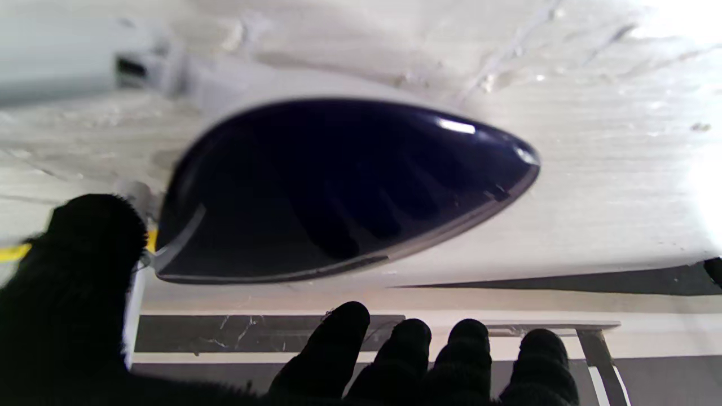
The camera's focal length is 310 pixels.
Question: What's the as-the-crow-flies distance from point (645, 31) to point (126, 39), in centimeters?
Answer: 12.9cm.

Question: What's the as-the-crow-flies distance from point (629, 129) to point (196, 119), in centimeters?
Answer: 15.7cm.

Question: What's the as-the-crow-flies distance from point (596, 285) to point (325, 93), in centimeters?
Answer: 62.1cm.

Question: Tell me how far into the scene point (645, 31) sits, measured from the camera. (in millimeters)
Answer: 78mm.

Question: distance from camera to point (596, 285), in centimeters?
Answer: 51.8cm.

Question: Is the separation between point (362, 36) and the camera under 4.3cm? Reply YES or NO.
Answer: NO.

